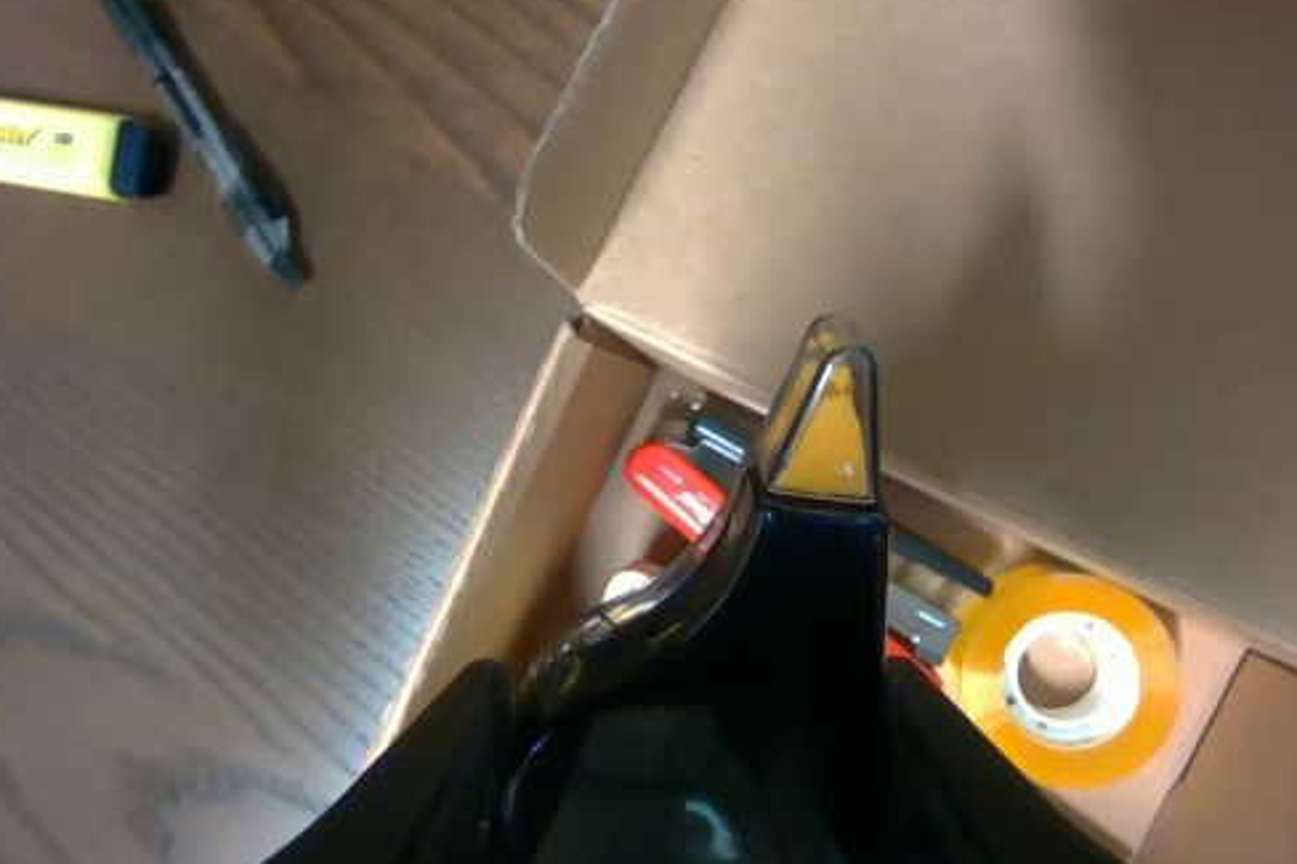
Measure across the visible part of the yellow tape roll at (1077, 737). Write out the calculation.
Actual size: about 5.6 cm
Edge pixels: (993, 596), (1151, 754)
Apparent size = sqrt((1151 - 993)^2 + (754 - 596)^2) = 223 px
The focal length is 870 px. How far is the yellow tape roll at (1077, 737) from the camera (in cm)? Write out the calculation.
Distance from the camera = focal length * actual size / apparent size = 870 * 5.6 / 223 = 21.8 cm
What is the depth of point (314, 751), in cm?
26.5
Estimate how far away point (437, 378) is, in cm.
26.1
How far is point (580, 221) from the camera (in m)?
0.145
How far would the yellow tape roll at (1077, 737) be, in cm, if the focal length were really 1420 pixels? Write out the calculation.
Distance from the camera = focal length * actual size / apparent size = 1420 * 5.6 / 223 = 35.7 cm
